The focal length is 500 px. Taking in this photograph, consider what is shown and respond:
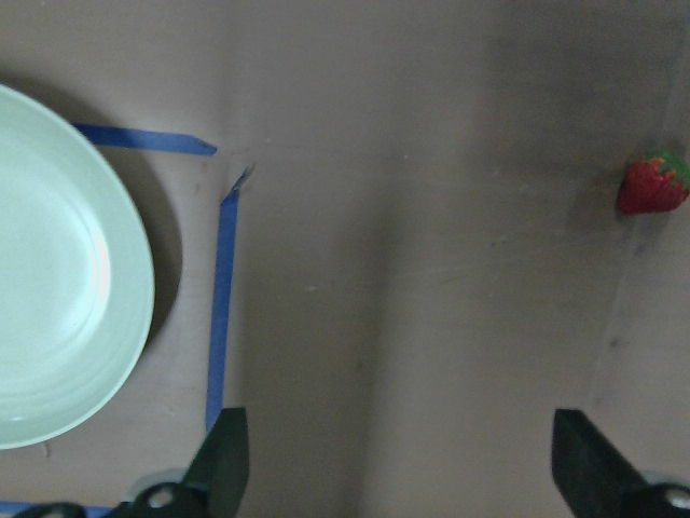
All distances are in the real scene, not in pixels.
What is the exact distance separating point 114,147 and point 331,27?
13.0cm

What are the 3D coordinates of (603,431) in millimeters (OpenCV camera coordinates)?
(166, 113, 326)

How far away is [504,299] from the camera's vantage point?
11.76 inches

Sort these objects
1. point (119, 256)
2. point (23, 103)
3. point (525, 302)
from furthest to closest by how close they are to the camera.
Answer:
point (525, 302), point (119, 256), point (23, 103)

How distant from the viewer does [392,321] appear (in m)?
0.297

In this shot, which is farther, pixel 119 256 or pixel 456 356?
pixel 456 356

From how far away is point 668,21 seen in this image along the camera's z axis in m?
0.267

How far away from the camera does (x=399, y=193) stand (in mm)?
279

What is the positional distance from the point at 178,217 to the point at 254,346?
8.7 cm

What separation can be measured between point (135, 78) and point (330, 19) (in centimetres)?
10.4

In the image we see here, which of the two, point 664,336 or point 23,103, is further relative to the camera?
point 664,336

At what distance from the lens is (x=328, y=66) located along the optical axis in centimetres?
26.1

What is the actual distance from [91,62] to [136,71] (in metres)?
0.023

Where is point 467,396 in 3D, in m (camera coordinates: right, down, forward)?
(0.074, 0.087, 0.313)

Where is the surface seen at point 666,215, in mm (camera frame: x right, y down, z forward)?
(187, -25, 294)

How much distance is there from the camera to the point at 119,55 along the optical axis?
25.2 cm

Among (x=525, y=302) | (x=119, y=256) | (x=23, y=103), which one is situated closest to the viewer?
(x=23, y=103)

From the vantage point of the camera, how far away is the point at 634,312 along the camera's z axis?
307mm

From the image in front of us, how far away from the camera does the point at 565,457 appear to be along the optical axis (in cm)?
13.7

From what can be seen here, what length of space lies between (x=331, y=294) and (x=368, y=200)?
5.9 cm

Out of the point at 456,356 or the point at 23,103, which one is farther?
the point at 456,356

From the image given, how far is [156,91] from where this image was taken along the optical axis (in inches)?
10.14

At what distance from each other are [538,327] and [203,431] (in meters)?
0.215
